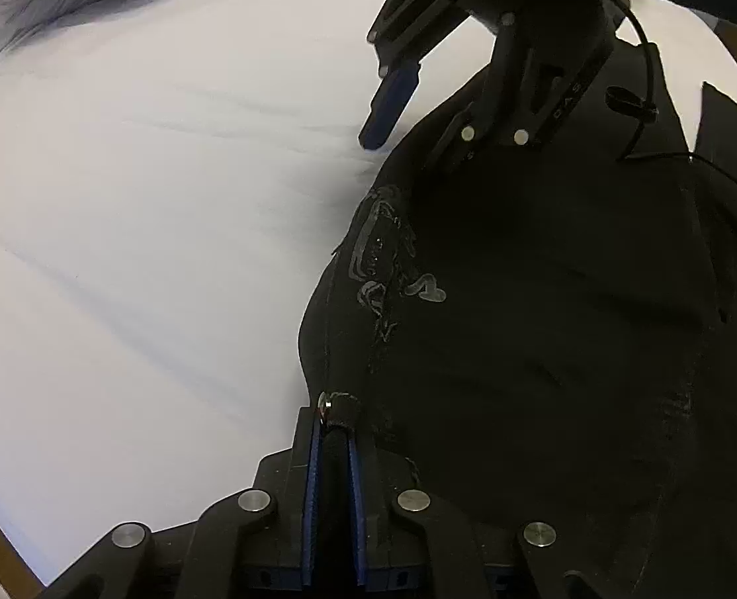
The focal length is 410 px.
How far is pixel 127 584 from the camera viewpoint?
0.164ft

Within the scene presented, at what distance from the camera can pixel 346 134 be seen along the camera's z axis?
1.003ft

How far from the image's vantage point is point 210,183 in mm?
278

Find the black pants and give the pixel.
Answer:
(543, 312)

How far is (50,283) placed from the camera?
233mm

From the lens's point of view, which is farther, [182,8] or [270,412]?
[182,8]

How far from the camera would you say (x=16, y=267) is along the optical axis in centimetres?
24.0

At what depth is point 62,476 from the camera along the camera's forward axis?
0.170 m

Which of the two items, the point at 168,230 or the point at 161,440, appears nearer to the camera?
the point at 161,440

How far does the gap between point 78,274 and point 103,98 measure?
10.17 inches

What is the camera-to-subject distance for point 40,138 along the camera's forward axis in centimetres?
32.3

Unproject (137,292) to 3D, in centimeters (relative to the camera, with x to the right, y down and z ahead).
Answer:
(-14.7, -0.6, 23.2)

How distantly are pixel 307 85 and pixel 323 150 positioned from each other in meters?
0.100

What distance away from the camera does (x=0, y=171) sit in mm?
302

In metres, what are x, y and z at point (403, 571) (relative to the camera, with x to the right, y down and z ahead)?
(0.007, 0.049, 0.062)

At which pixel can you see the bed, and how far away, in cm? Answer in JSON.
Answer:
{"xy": [113, 186], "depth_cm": 27.9}

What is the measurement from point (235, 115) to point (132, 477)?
0.295 metres

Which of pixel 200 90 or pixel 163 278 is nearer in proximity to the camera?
pixel 163 278

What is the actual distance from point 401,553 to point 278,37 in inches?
19.53
